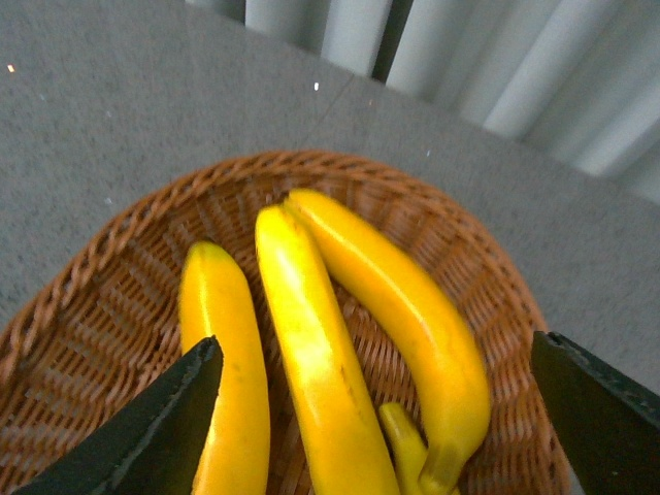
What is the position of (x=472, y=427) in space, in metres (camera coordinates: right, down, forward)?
(0.072, 0.088, 0.206)

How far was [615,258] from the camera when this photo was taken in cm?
36.8

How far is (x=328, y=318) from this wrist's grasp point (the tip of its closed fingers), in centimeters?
11.3

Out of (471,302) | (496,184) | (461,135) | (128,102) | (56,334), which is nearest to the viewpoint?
(56,334)

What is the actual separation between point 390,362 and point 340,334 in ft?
0.211

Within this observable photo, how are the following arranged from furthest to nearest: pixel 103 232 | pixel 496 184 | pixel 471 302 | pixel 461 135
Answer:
1. pixel 461 135
2. pixel 496 184
3. pixel 471 302
4. pixel 103 232

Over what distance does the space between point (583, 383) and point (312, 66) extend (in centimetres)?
43.1

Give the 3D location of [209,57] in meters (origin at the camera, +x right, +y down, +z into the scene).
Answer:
(-0.123, -0.199, 0.415)

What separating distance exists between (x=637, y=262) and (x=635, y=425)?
0.379 metres

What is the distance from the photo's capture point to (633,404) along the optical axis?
0.072 meters

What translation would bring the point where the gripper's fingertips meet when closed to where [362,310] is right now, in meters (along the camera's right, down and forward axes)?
(0.013, 0.016, 0.174)

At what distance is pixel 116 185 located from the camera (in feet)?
1.005

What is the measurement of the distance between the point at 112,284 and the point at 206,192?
0.073 metres

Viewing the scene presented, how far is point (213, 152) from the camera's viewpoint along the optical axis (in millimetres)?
343

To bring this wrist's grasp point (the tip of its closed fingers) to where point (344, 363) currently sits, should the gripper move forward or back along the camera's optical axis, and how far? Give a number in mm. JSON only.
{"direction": "forward", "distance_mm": 102}

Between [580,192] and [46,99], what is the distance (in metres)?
0.501

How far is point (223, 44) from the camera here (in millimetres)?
431

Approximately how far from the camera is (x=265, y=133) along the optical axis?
367mm

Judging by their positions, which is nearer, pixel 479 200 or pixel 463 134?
pixel 479 200

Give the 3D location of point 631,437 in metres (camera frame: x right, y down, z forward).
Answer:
(0.052, 0.032, 0.070)

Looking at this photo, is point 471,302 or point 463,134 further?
point 463,134

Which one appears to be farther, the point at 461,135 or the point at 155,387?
the point at 461,135

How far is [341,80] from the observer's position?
1.426ft

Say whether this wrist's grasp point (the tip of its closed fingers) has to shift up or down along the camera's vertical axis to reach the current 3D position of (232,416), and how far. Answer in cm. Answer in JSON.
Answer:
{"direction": "down", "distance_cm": 5.5}

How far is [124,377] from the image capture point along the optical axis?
221 millimetres

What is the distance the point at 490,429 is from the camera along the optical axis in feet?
0.741

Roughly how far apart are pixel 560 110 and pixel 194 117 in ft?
1.218
